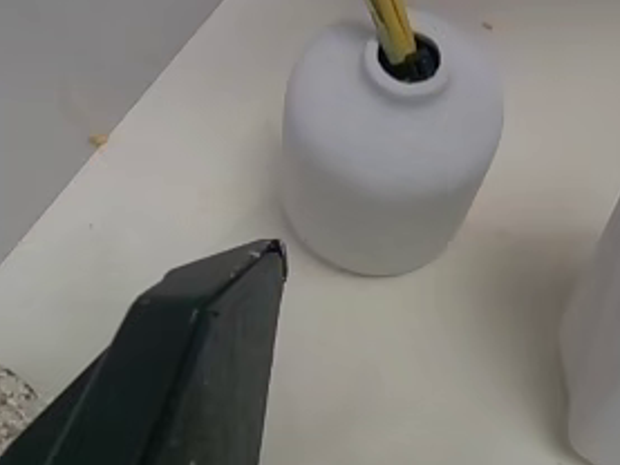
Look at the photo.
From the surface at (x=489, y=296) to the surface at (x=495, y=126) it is 62 millimeters.
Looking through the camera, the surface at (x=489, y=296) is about 312 millimeters away.
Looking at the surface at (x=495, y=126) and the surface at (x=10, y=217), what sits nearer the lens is the surface at (x=495, y=126).
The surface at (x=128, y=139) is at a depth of 394 millimeters.
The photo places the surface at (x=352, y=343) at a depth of 311 millimeters.
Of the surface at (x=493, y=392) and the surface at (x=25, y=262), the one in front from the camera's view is the surface at (x=493, y=392).
